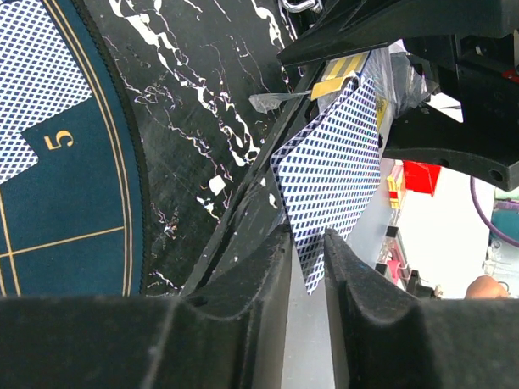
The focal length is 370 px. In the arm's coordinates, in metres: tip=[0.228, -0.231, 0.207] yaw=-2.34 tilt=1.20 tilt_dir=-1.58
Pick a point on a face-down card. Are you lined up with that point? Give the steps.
Face-down card: pixel (10, 93)
Spot straight below the gripper: (53, 191)
Error right in the picture ≈ -0.017 m
Error up in the picture ≈ 0.061 m
Picture right, in the arm's axes = (cos(yaw), sin(yaw)) = (cos(-2.34), sin(-2.34)) = (-0.696, -0.718)
Picture up, in the arm's axes = (-sin(yaw), cos(yaw)) = (0.718, -0.696)
Move = error right · picture right + error up · picture up = -0.017 · (-0.696, -0.718) + 0.061 · (0.718, -0.696) = (0.056, -0.030) m
New position = tip + move = (0.228, -0.231) + (0.056, -0.030) = (0.284, -0.261) m
Distance to move = √(0.056² + (-0.030)²) = 0.064 m
Lined up (within 0.02 m)? 0.064 ≥ 0.02, so no
